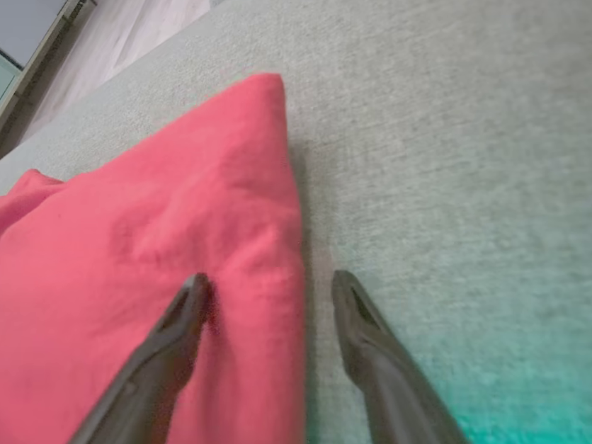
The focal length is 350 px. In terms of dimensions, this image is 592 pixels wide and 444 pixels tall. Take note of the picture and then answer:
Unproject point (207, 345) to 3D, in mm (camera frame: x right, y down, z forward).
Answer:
(-24, 34, 90)

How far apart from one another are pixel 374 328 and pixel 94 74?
2.032 meters

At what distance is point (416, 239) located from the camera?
0.306 ft

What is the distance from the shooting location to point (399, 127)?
11.3cm

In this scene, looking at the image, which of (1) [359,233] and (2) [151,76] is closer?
(1) [359,233]

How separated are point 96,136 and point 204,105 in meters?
0.163

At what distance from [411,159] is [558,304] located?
0.051 meters

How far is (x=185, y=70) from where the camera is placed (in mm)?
215

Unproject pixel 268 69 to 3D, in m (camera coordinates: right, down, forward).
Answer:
(-0.013, -0.068, 0.163)

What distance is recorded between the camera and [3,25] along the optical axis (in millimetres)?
1814

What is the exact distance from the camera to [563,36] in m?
0.103

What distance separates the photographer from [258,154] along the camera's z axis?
0.343 ft

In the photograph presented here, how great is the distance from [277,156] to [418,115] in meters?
0.044

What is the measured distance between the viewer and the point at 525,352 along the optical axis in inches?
2.85

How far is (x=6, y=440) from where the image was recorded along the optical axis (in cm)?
9.5

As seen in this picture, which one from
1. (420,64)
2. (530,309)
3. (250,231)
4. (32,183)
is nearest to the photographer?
(530,309)

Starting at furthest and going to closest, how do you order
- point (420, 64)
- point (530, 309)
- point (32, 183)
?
1. point (32, 183)
2. point (420, 64)
3. point (530, 309)

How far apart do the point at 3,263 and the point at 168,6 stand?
179.3 cm

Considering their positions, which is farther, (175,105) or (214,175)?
(175,105)

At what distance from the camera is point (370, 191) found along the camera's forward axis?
0.106 m

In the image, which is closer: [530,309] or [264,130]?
[530,309]

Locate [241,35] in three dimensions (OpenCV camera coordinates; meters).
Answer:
(-0.031, -0.103, 0.200)

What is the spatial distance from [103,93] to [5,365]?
9.83 inches
